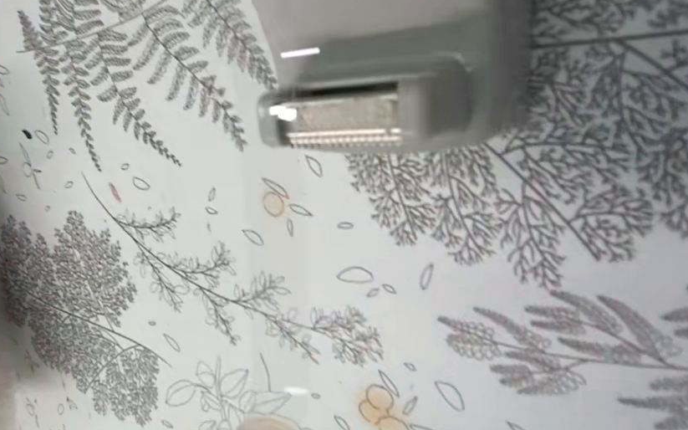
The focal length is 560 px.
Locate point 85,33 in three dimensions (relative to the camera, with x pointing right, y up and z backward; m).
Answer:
(-0.096, 0.063, -0.191)

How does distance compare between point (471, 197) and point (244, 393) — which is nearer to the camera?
point (471, 197)

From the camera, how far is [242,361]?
0.198m

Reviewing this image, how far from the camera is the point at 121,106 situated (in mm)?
192

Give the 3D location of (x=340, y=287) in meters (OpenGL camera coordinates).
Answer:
(-0.003, -0.020, -0.172)

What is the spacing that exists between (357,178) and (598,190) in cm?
5.6

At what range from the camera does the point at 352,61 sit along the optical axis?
0.120 metres

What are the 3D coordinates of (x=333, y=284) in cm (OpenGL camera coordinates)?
(-0.4, -1.9, -17.3)

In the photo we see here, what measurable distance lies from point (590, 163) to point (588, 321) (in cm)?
3.5

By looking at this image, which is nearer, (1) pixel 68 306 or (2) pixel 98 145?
(2) pixel 98 145

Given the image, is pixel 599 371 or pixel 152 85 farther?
pixel 152 85

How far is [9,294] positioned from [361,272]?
19.5cm

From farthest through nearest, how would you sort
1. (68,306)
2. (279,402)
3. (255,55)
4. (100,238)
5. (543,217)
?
(68,306) → (100,238) → (279,402) → (255,55) → (543,217)

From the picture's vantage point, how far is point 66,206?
22.1 centimetres

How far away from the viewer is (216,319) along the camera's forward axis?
0.652 ft

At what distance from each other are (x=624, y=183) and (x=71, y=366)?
230 millimetres

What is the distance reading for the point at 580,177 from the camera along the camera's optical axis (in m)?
0.138

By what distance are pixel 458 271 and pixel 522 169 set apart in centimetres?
3.0

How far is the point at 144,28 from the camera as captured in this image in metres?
0.179

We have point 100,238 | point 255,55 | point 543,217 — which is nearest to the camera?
point 543,217

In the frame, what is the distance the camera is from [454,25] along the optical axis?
0.113m

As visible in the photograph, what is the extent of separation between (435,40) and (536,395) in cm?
8.9

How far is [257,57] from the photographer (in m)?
0.164
